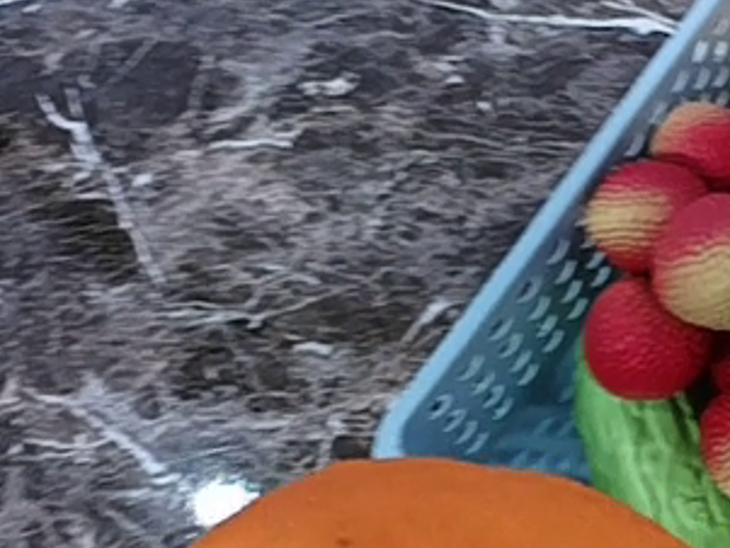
Need depth of the spot at (559, 250) from the camera.
[A] 25.2 centimetres
[B] 110.1 centimetres
[C] 52.7 centimetres
A

Tell me the distance from the viewpoint to the spot at (209, 37).
[A] 22.1 centimetres
[B] 43.5 centimetres
B

How far are the spot at (161, 321) and the spot at (559, 250) from each other?
[A] 9.3 centimetres
[B] 19.6 centimetres
[C] 41.3 centimetres
B

